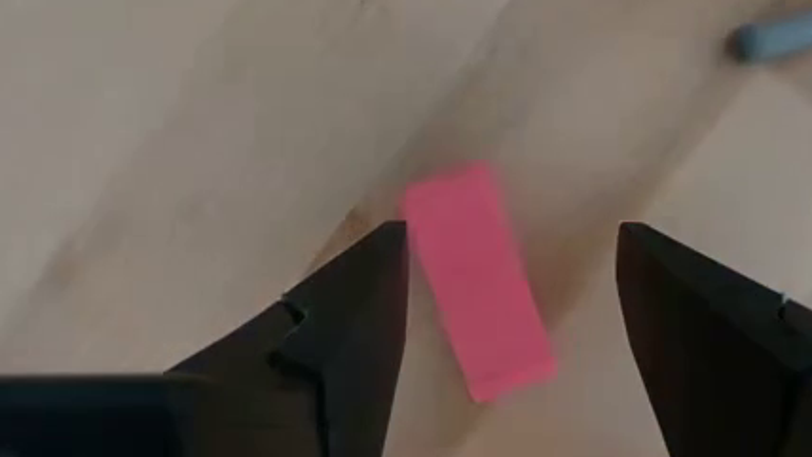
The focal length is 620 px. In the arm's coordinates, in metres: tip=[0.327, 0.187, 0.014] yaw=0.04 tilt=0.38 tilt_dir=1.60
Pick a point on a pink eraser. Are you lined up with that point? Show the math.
Pink eraser: pixel (477, 281)
Spot straight below the gripper: (511, 230)
Error right in the image ≈ -0.006 m
Error up in the image ≈ -0.011 m
Image right, in the arm's axes = (cos(yaw), sin(yaw)) = (cos(0.04), sin(0.04)) = (0.999, 0.040)
Image up, in the arm's axes = (-sin(yaw), cos(yaw)) = (-0.040, 0.999)
Move = error right × image right + error up × image up = -0.006 × (0.999, 0.040) + (-0.011) × (-0.040, 0.999) = (-0.006, -0.011) m
New position = tip + move = (0.327, 0.187) + (-0.006, -0.011) = (0.321, 0.176) m
Length of the move = √((-0.006)² + (-0.011)²) = 0.013 m
Lined up (within 0.02 m)? 0.013 < 0.02, so yes
